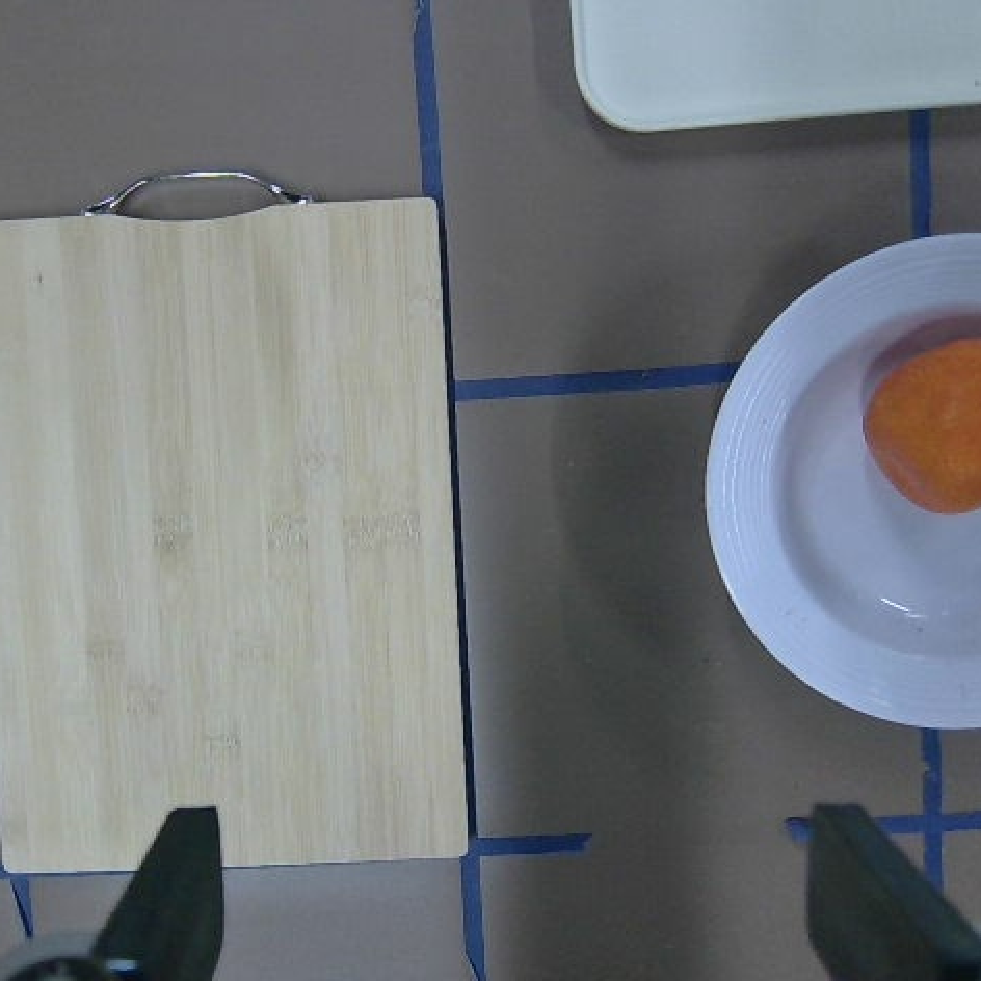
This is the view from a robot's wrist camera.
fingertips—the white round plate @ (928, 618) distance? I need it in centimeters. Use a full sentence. The straight-line distance between the gripper tips and the white round plate @ (928, 618) is 40.0 centimeters.
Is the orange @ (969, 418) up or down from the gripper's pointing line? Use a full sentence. To aim directly at the orange @ (969, 418), the end effector must shift, in its own frame, up.
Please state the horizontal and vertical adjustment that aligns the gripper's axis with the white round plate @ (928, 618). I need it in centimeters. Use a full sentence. Aligning the claw with the white round plate @ (928, 618) in the gripper frame takes 23.4 centimeters right and 4.5 centimeters down.
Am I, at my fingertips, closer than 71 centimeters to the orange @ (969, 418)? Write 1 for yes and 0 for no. 1
